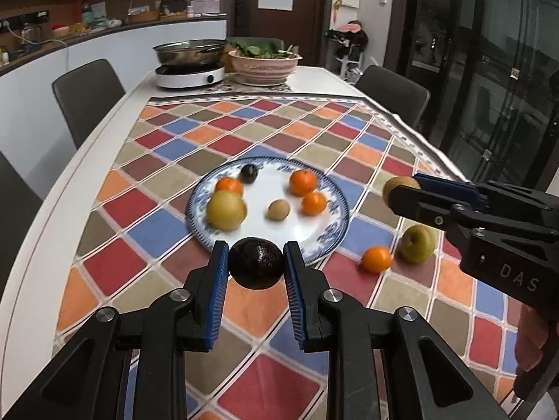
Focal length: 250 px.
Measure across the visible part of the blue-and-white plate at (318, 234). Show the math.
Physical size ≈ 22.1 cm
Edges: (190, 196), (349, 218)
Size in pixels = sqrt((349 - 190)^2 + (218 - 196)^2) = 161 px
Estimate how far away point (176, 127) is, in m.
0.550
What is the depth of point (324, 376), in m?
0.176
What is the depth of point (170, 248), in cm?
29.0
